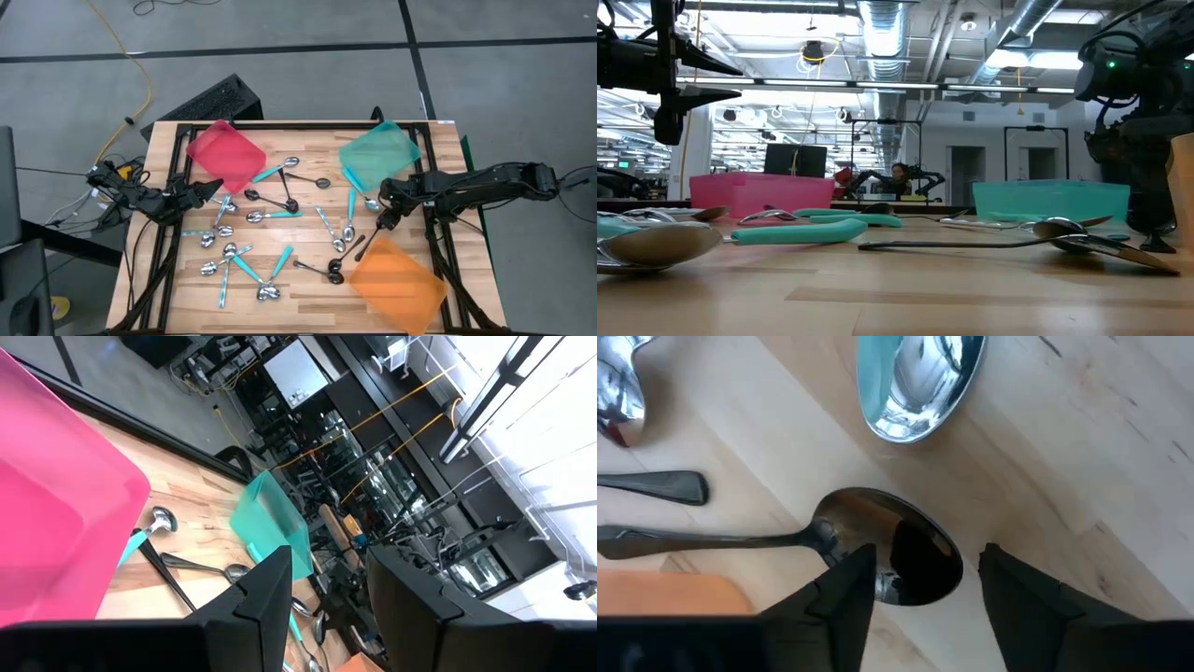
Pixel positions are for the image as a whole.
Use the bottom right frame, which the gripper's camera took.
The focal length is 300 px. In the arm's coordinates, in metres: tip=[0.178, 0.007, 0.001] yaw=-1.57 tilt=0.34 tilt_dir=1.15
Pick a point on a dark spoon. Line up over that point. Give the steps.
Dark spoon: at (895, 555)
Where the gripper would land: (928, 557)
Offset right in the image ≈ -0.010 m
Offset up in the image ≈ 0.002 m
Image right, in the arm's axes = (cos(yaw), sin(yaw)) = (cos(-1.57), sin(-1.57)) = (0.001, -1.000)
Image up, in the arm's axes = (-sin(yaw), cos(yaw)) = (1.000, 0.001)
Move = offset right × image right + offset up × image up = -0.010 × (0.001, -1.000) + 0.002 × (1.000, 0.001) = (0.002, 0.010) m
Target = tip + move = (0.178, 0.007) + (0.002, 0.010) = (0.180, 0.017) m
Length of the move = √(0.002² + 0.010²) = 0.010 m
Lined up to begin with (within 0.02 m)? 0.010 < 0.02, so yes
